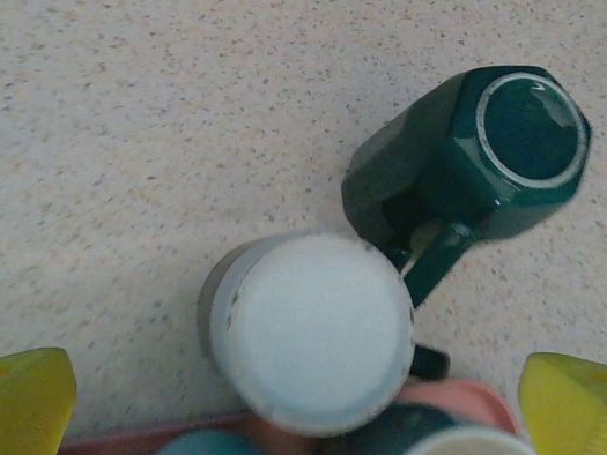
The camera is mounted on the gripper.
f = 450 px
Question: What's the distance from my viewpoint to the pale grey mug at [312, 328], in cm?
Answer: 15.3

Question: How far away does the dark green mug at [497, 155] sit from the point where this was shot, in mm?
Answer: 168

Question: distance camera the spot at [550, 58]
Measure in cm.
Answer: 32.1

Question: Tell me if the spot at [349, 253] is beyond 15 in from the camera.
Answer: No

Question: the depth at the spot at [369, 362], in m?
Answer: 0.155

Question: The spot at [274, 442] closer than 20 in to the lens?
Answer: Yes

